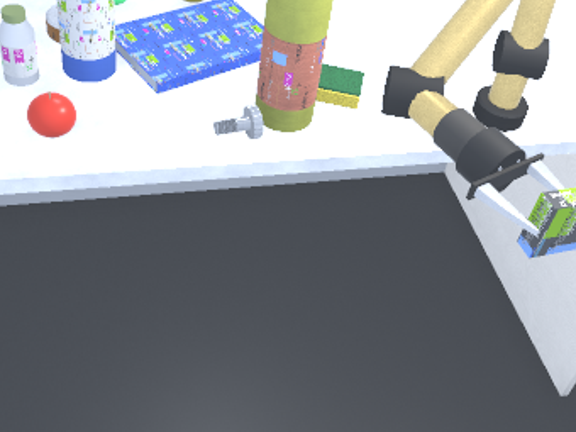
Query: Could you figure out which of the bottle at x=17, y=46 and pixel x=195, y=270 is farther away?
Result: The more distant is pixel x=195, y=270.
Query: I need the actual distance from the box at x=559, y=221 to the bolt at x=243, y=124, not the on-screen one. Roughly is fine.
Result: Around 47 centimetres.
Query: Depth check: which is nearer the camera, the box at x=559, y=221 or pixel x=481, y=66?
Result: The box at x=559, y=221.
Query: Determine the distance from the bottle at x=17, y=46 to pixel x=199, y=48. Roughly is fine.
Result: Around 27 centimetres, point to point.
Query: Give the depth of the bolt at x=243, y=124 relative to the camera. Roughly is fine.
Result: I'd estimate 110 centimetres.
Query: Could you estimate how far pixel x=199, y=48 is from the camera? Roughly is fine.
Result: Somewhere near 123 centimetres.
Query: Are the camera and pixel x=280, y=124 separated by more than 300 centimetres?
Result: No.
